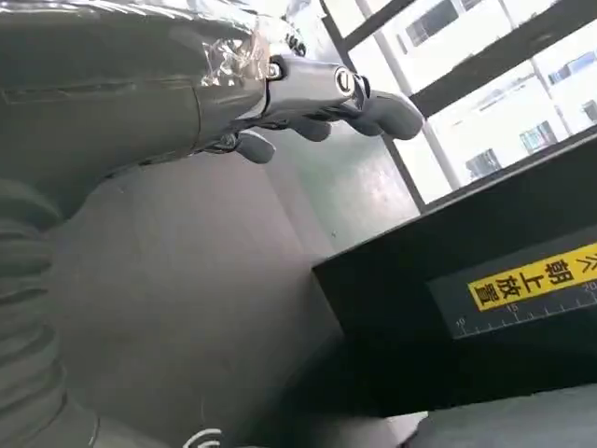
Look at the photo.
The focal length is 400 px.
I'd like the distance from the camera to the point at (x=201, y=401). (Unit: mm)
223 millimetres.
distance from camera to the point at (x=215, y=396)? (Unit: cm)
23.1 centimetres.
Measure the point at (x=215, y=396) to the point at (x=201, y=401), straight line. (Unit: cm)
1.0 centimetres.
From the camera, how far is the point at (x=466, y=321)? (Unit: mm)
279 millimetres.
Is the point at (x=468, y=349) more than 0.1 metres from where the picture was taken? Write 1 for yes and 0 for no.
1
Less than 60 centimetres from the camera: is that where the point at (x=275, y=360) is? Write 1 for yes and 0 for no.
1
